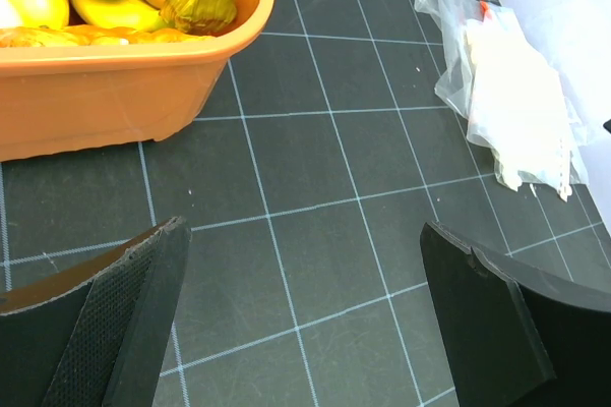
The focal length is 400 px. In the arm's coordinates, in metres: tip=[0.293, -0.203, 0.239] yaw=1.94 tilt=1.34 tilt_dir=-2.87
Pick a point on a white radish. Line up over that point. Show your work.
White radish: at (11, 18)
Where the gripper would land: (195, 307)
Offset right in the image ≈ -0.151 m
Offset up in the image ≈ 0.148 m
Image right, in the arm's axes = (cos(yaw), sin(yaw)) = (cos(1.94), sin(1.94)) = (-0.361, 0.933)
Image up, in the arm's axes = (-sin(yaw), cos(yaw)) = (-0.933, -0.361)
Move = offset right · image right + offset up · image up = -0.151 · (-0.361, 0.933) + 0.148 · (-0.933, -0.361) = (-0.084, -0.194) m
Target = tip + move = (0.293, -0.203) + (-0.084, -0.194) = (0.209, -0.397) m
Length of the move = √((-0.084)² + (-0.194)²) = 0.211 m
Lined up before moving (within 0.02 m)? 0.211 ≥ 0.02, so no
